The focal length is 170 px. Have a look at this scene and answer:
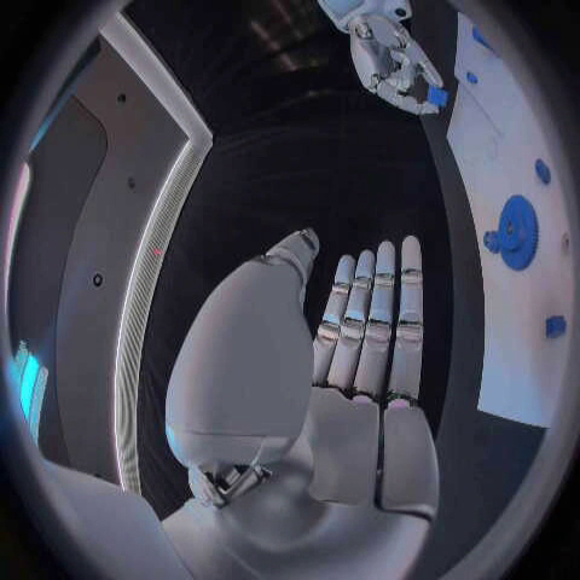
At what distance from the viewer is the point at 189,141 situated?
3.809 feet

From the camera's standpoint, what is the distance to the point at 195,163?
47.64 inches

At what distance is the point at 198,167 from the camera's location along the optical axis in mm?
1234

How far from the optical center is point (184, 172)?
1.134 metres

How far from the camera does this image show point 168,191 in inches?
40.62

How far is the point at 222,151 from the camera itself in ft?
3.835

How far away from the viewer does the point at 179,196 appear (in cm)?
109.7
